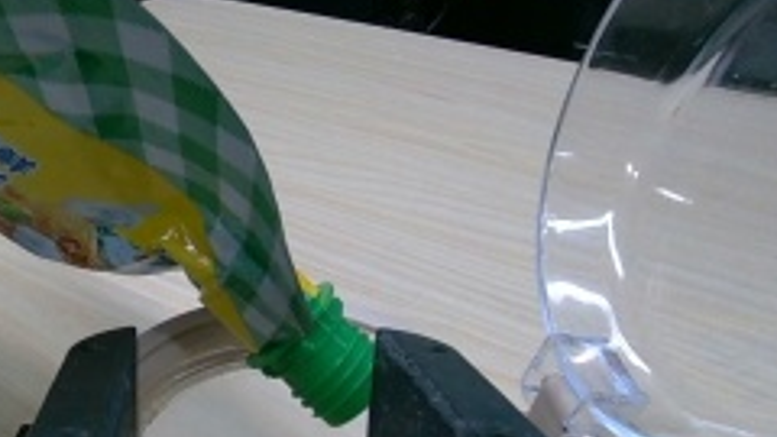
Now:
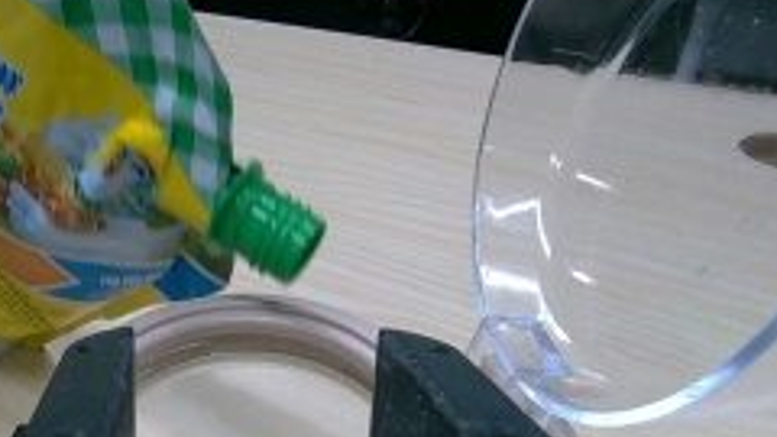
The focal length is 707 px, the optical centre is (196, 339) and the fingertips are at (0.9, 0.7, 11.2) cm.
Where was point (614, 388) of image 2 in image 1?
[700, 422]
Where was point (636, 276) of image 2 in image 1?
[724, 301]
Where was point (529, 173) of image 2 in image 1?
[601, 185]
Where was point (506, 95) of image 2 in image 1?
[580, 104]
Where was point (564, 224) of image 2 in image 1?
[640, 241]
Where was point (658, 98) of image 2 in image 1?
[753, 113]
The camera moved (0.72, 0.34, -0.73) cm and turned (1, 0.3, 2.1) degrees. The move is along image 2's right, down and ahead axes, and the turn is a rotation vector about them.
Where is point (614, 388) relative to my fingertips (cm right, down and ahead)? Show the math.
Match in image 1: (700, 422)
Lens distortion: small
Corrected for the turn = (700, 422) rotated by (-1, -0.3, -2.1) degrees = (698, 416)
Shift in x = 698 − 614 = 84 px
Pixels from centre = 698 − 196 = 502 px
Depth = (focal length × move right − pixels from centre × move ahead) / shift = (707 × 0.72 − 502 × (-0.73)) / 84 = (509.04 − (-366.46)) / 84 = 875.5 / 84 = 10.4 cm
Right of the camera = (x − centre x) × depth / focal length = (614 − 196) × 10.4 / 707 = 6.1 cm
Down from the camera = (y − centre y) × depth / focal length = (388 − 339) × 10.4 / 707 = 0.7 cm
From the fingertips = (right, down, depth) − fingertips = (6.1, 0.7, 10.4) − (0.9, 0.7, 11.2) = (5.2, 0.0, -0.8) cm
Is that point where the fingertips would close? no
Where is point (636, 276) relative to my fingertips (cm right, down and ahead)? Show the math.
Match in image 1: (724, 301)
Lens distortion: small
Corrected for the turn = (724, 301) rotated by (-1, -0.3, -2.1) degrees = (716, 294)
Shift in x = 716 − 636 = 80 px
Pixels from centre = 716 − 196 = 520 px
Depth = (focal length × move right − pixels from centre × move ahead) / shift = (707 × 0.72 − 520 × (-0.73)) / 80 = (509.04 − (-379.6)) / 80 = 888.64 / 80 = 11.1 cm
Right of the camera = (x − centre x) × depth / focal length = (636 − 196) × 11.1 / 707 = 6.9 cm
Down from the camera = (y − centre y) × depth / focal length = (276 − 339) × 11.1 / 707 = -1.0 cm
From the fingertips = (right, down, depth) − fingertips = (6.9, -1.0, 11.1) − (0.9, 0.7, 11.2) = (6.0, -1.7, -0.1) cm
Is that point where the fingertips would close? no
